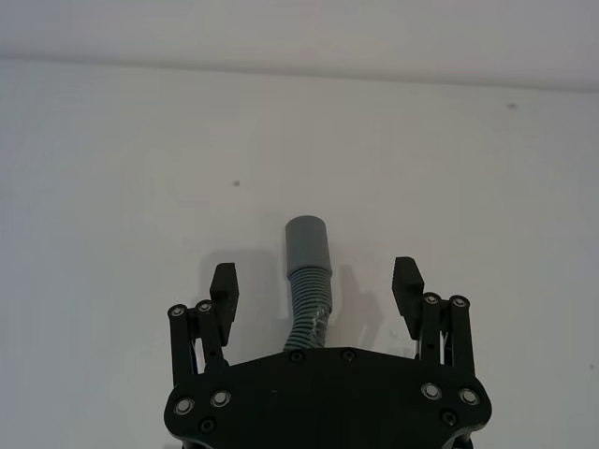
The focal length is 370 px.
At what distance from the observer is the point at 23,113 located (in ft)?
1.34

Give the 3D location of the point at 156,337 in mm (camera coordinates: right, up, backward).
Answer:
(-100, -78, -253)

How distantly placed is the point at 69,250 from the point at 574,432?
0.36 metres

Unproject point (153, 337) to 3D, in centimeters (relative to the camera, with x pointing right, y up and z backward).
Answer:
(-10.3, -7.8, -25.3)

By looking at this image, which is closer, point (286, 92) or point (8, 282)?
point (8, 282)

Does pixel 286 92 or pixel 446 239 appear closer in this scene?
pixel 446 239

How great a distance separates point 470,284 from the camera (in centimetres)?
26.4

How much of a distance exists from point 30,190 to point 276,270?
24.6 cm

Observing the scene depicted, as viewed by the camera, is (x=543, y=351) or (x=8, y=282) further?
(x=8, y=282)

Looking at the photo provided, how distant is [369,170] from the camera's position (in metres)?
0.34

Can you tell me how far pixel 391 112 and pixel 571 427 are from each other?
0.31 metres

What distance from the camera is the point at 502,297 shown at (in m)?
0.26

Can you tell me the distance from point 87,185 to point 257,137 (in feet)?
0.55

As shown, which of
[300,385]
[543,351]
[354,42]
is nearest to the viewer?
[300,385]

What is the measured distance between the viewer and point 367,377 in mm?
112

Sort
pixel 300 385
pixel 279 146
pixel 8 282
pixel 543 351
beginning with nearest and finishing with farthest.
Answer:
pixel 300 385 → pixel 543 351 → pixel 8 282 → pixel 279 146

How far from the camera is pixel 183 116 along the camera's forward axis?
15.80 inches

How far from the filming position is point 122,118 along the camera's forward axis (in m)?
0.40

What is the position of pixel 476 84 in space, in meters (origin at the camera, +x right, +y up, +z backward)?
(0.220, 0.175, -0.457)

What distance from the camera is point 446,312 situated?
150mm

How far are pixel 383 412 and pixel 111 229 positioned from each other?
0.921 feet

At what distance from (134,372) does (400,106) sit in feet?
1.17

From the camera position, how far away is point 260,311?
10.28 inches
